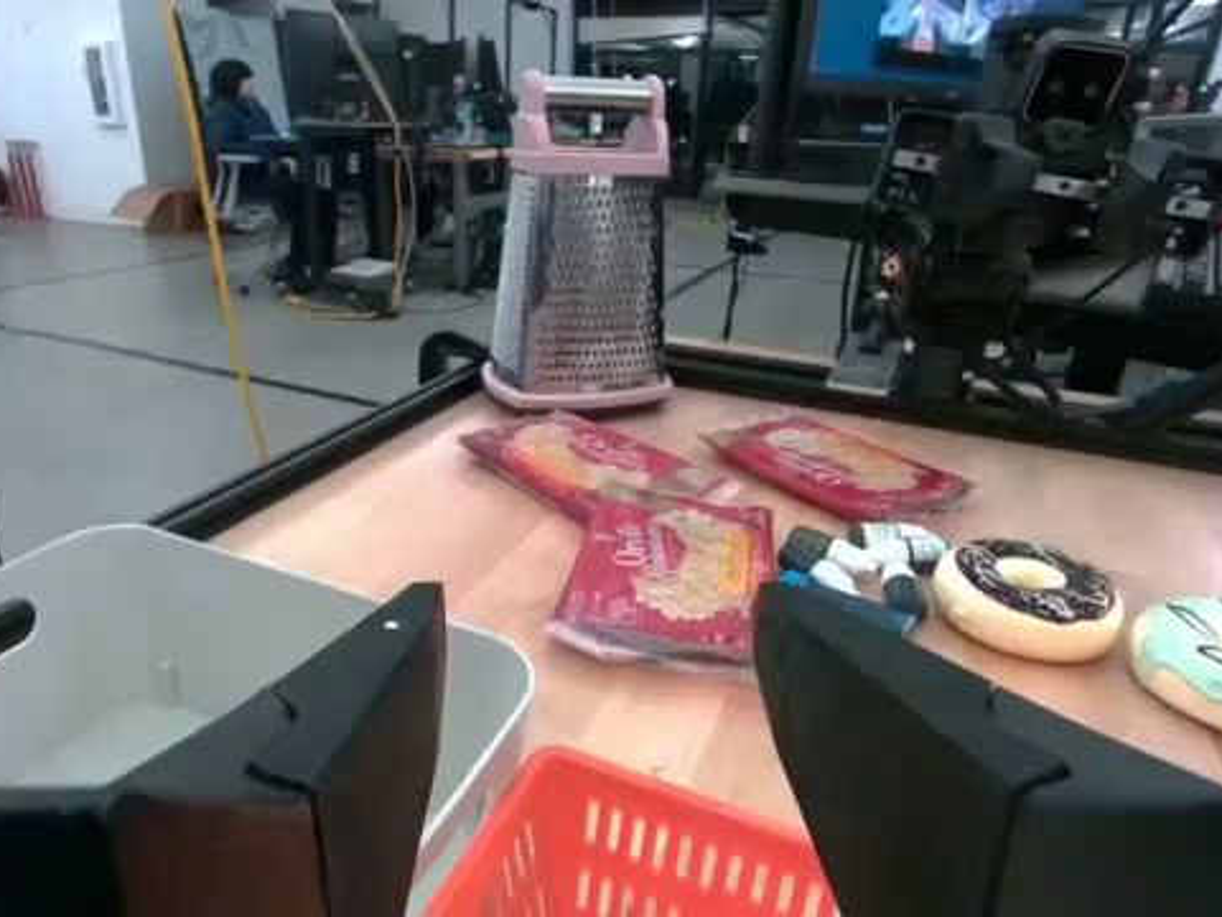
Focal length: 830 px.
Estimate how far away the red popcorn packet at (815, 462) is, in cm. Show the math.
Real span: about 16.0 cm
Endpoints: (727, 428), (938, 511)
Span in pixels = sqrt((938 - 727)^2 + (511 - 428)^2) = 227 px
Depth = focal length * real span / span in pixels = 830 * 16.0 / 227 = 58.5 cm
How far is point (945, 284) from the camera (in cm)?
62.8
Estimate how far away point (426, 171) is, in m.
4.750
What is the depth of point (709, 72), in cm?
524.7
